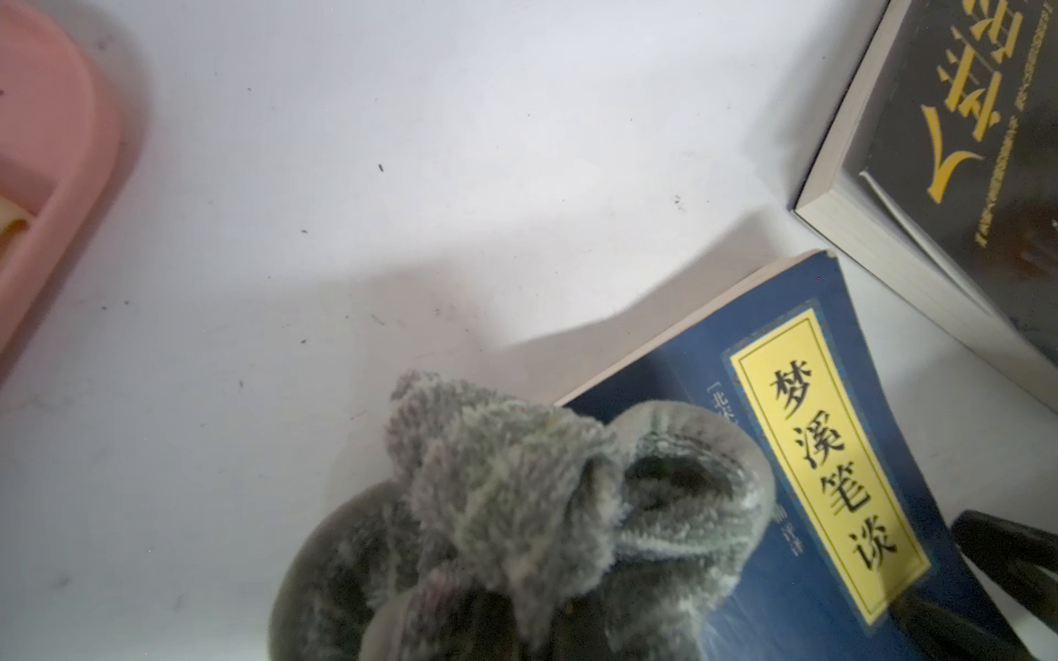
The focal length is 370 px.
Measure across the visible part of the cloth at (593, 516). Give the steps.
Real size ≈ 10.1 cm
Endpoints: (330, 516), (770, 516)
Size in the image = 770 − 330 = 440 px
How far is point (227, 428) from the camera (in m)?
0.103
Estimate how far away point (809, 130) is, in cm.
14.6
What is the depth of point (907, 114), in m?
0.126
